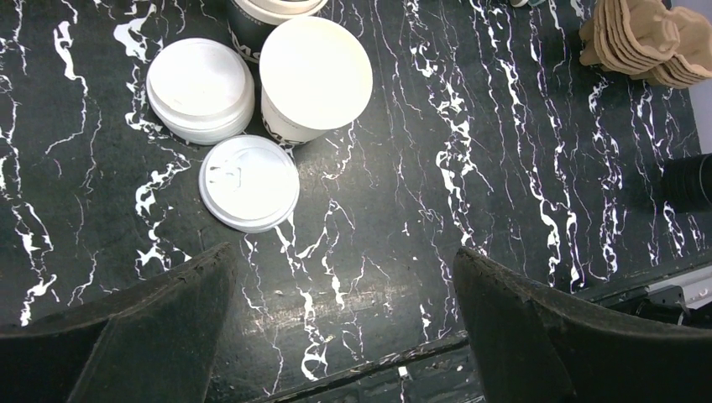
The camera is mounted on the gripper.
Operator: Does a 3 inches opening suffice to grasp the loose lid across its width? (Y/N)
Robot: N
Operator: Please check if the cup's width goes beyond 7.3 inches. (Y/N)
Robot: N
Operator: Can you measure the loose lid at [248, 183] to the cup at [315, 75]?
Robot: 4.7 inches
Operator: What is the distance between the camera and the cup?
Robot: 10.7 inches
